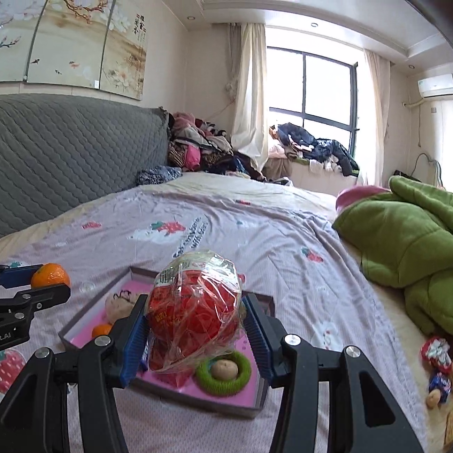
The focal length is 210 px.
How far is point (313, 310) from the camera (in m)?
0.37
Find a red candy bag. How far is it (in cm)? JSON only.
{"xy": [193, 302], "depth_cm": 8.6}
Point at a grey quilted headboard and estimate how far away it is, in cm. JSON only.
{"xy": [25, 158], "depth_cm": 58.9}
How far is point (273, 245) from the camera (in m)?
0.60
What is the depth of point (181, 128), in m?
1.83
